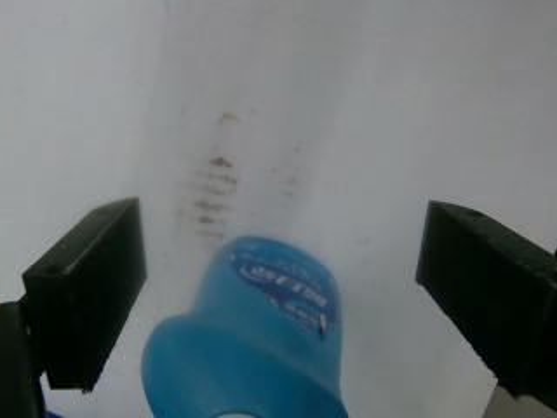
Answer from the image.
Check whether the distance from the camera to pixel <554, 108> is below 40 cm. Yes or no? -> Yes
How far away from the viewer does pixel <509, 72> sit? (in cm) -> 25.5 cm
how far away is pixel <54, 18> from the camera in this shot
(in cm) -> 27.1 cm
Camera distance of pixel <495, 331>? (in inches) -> 3.2 in
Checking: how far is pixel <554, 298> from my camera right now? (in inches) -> 2.7 in
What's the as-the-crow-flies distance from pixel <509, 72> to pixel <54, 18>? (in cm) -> 32.3 cm
